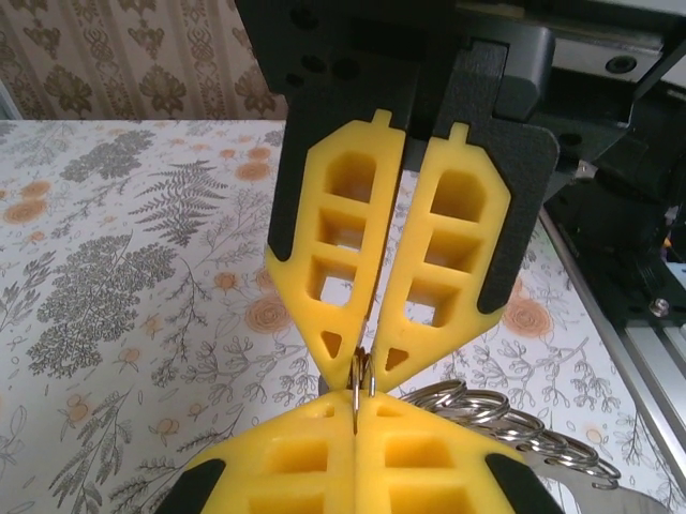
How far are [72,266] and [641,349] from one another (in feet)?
1.560

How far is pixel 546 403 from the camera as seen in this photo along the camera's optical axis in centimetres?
27.7

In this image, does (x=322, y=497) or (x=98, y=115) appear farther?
(x=98, y=115)

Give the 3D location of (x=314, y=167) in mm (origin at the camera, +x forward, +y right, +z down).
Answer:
(91, -7, -20)

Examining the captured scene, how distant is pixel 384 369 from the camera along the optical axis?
3.71 inches

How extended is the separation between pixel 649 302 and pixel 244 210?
0.371m

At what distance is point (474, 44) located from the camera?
8.5 centimetres

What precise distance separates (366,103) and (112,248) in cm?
37.6

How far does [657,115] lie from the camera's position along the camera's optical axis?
28.2 centimetres

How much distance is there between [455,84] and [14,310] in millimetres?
392

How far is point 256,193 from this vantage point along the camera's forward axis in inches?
17.90

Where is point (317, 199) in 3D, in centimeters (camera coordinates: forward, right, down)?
(9.2, -0.6, -1.3)

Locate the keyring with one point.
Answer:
[356, 393]

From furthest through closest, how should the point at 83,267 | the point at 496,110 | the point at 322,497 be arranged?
the point at 83,267, the point at 496,110, the point at 322,497

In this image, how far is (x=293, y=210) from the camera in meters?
0.093

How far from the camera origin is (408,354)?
0.308 feet

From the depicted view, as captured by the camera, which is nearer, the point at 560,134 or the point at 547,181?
the point at 547,181

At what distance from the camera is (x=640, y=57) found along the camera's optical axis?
0.090 meters
